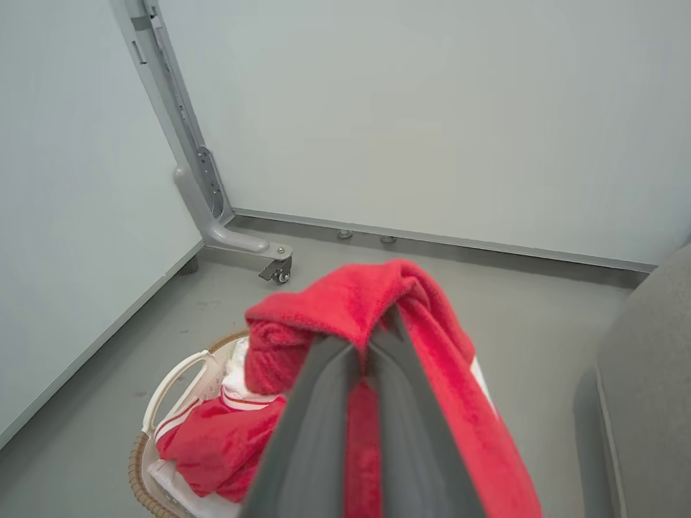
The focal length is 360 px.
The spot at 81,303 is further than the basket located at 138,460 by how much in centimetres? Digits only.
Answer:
18.3
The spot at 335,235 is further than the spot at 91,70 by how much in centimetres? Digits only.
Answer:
38.8
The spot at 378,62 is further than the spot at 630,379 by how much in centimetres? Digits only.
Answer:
20.6
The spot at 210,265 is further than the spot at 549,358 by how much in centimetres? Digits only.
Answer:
27.9
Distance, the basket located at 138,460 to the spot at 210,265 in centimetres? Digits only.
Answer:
53.0
